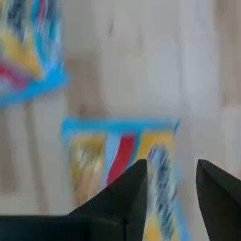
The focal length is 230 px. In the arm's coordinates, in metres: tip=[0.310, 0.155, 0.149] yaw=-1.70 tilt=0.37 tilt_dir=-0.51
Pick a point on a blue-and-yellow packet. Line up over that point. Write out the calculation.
Blue-and-yellow packet: pixel (123, 152)
Going straight down, the gripper lands at: (145, 144)
Gap right in the image ≈ -0.025 m
Gap up in the image ≈ -0.008 m
Image right, in the arm's axes = (cos(yaw), sin(yaw)) = (cos(-1.70), sin(-1.70)) = (-0.129, -0.992)
Image up, in the arm's axes = (-sin(yaw), cos(yaw)) = (0.992, -0.129)
Move = gap right × image right + gap up × image up = -0.025 × (-0.129, -0.992) + (-0.008) × (0.992, -0.129) = (-0.005, 0.026) m
Goal = tip + move = (0.310, 0.155) + (-0.005, 0.026) = (0.305, 0.181) m
Length of the move = √((-0.005)² + 0.026²) = 0.026 m
Lined up before moving (within 0.02 m)? 0.026 ≥ 0.02, so no
